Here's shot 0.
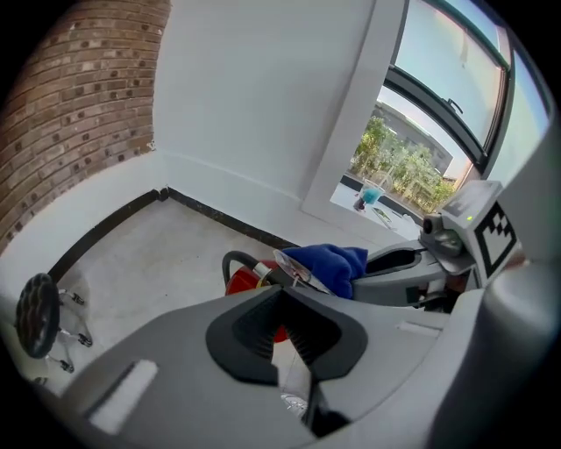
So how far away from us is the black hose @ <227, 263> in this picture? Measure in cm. around 21.7 cm
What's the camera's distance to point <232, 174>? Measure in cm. around 58.0 cm
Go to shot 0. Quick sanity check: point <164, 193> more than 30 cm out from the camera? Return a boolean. true
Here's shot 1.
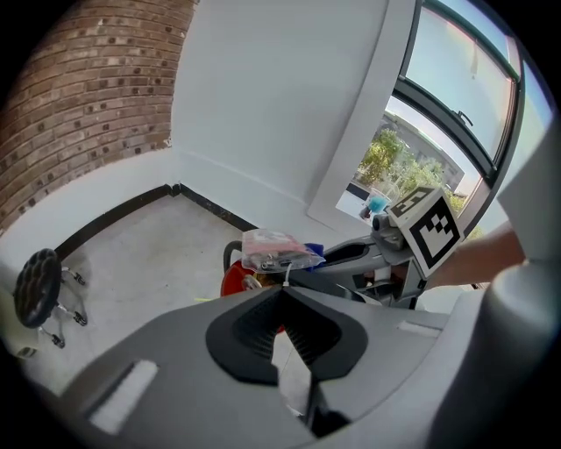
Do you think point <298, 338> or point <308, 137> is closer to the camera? point <298, 338>
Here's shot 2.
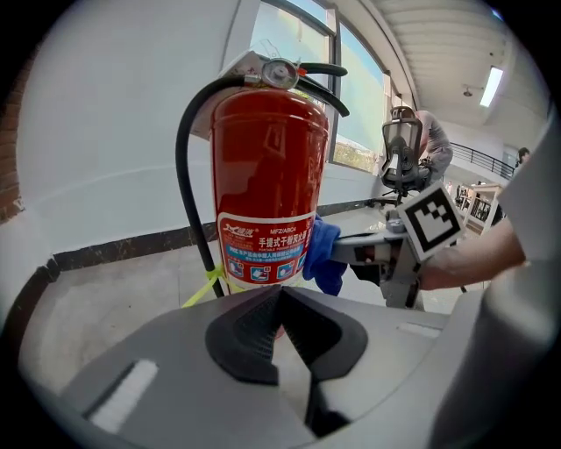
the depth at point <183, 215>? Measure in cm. around 46.6 cm
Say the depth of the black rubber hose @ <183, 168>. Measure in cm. around 12.3 cm
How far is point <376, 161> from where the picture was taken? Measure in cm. around 183.9 cm
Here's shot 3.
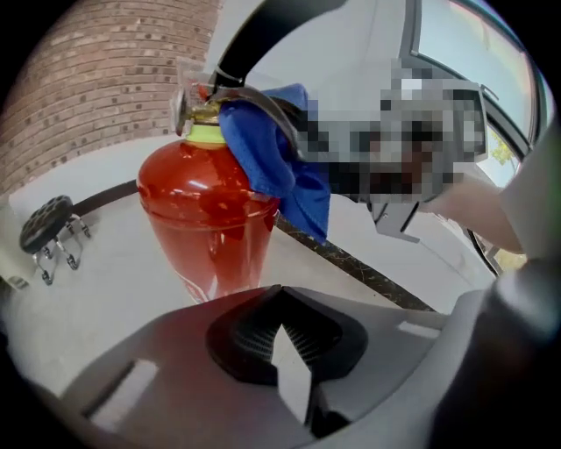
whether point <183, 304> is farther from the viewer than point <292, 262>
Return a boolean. false
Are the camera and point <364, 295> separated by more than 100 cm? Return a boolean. false
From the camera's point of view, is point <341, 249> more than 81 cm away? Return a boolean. false
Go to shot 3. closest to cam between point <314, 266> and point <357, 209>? point <357, 209>
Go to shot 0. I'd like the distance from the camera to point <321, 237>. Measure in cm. around 60.7 cm
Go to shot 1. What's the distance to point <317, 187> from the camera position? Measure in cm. around 50.0 cm
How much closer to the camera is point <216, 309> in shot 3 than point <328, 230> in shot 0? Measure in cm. 51.2 cm
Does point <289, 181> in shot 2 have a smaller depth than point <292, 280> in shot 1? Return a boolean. true
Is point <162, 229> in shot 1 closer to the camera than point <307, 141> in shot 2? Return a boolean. false
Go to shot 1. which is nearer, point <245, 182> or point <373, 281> point <373, 281>
